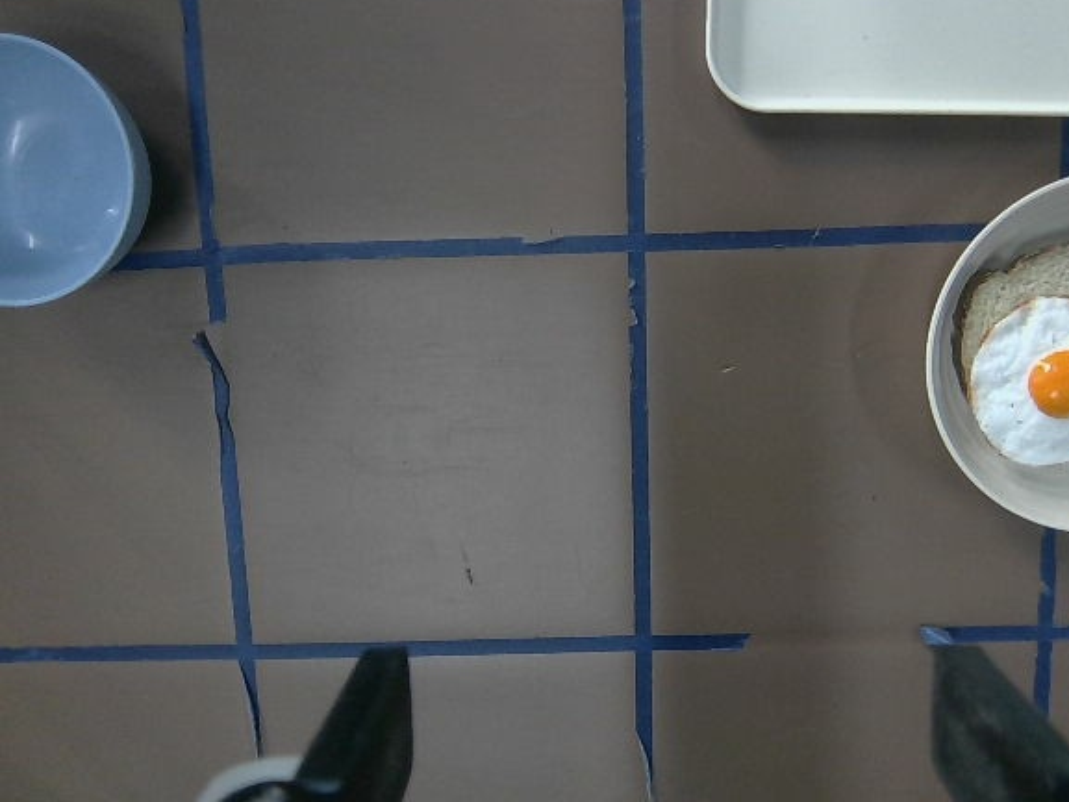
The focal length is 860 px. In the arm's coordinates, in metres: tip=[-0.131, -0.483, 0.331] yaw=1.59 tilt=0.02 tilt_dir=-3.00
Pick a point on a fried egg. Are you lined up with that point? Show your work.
Fried egg: pixel (1056, 367)
Spot straight below the gripper: (625, 406)
Error right in the image ≈ 0.228 m
Error up in the image ≈ 0.023 m
Image right, in the arm's axes = (cos(yaw), sin(yaw)) = (cos(1.59), sin(1.59)) = (-0.019, 1.000)
Image up, in the arm's axes = (-sin(yaw), cos(yaw)) = (-1.000, -0.019)
Move = error right × image right + error up × image up = 0.228 × (-0.019, 1.000) + 0.023 × (-1.000, -0.019) = (-0.027, 0.228) m
Goal = tip + move = (-0.131, -0.483) + (-0.027, 0.228) = (-0.158, -0.255) m
Length of the move = √((-0.027)² + 0.228²) = 0.230 m
Lined up (within 0.02 m)? 0.230 ≥ 0.02, so no
